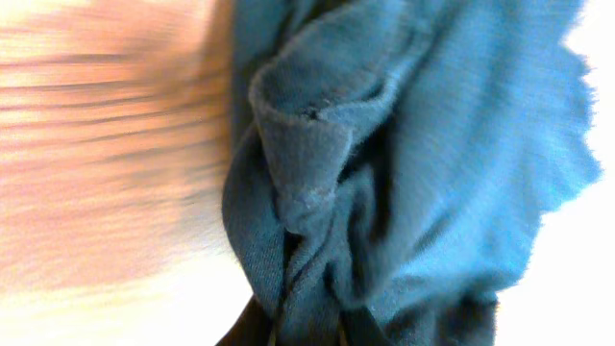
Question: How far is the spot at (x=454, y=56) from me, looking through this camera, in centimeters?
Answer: 14cm

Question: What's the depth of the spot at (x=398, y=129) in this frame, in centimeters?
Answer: 15cm

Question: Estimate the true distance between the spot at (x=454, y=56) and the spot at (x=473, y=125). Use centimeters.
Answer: 4cm

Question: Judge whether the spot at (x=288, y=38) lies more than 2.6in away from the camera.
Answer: Yep

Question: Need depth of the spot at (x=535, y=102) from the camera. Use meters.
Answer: 0.16m

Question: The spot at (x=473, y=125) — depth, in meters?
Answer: 0.15m

